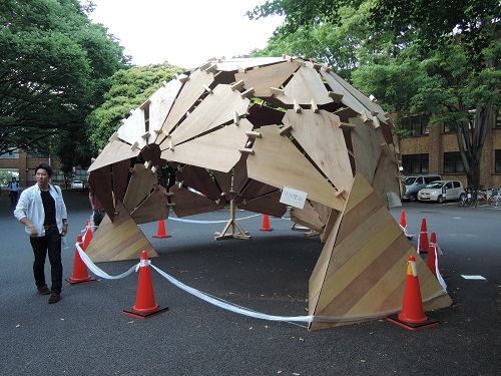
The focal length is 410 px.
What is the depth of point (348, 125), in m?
5.63
